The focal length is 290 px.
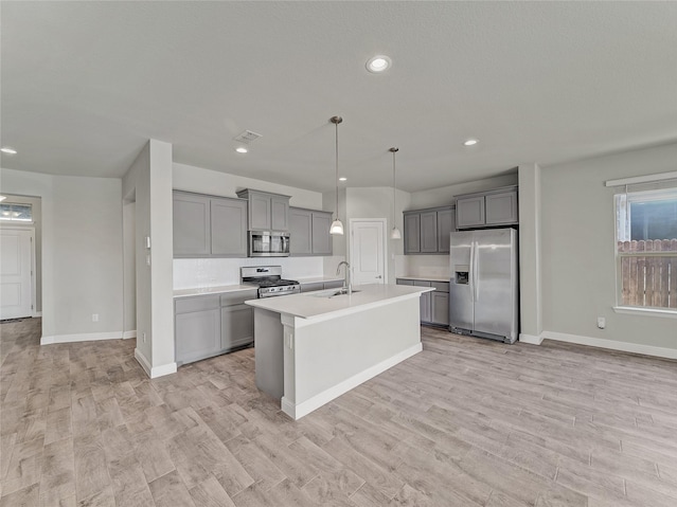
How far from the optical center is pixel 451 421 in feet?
7.89

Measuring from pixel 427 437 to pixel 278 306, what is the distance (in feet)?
5.24

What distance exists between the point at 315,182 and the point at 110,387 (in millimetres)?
4030

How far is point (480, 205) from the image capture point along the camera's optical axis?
16.1ft

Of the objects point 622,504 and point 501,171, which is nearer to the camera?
point 622,504

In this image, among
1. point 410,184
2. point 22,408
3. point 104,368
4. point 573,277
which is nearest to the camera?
point 22,408

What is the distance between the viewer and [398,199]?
6.09 meters

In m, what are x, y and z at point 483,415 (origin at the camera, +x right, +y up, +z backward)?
(1.23, -1.37, -2.49)

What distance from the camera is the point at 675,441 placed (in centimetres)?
212

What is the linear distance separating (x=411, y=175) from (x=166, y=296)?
400 centimetres

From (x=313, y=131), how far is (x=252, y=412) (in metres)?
2.78

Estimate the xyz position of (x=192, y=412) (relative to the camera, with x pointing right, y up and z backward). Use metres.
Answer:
(-1.27, -1.39, -2.57)

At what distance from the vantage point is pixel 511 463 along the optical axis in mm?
1936

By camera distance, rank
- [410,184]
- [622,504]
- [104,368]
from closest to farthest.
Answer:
[622,504]
[104,368]
[410,184]

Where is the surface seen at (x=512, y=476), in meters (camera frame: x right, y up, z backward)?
(1.08, -1.38, -1.82)

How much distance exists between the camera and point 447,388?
9.75ft

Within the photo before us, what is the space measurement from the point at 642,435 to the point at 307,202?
17.6 feet

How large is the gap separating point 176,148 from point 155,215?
2.99 feet

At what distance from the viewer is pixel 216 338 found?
3930 millimetres

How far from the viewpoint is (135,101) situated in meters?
2.44

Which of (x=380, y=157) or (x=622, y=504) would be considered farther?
(x=380, y=157)

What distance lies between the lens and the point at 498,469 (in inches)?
74.0

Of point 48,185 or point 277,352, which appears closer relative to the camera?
point 277,352
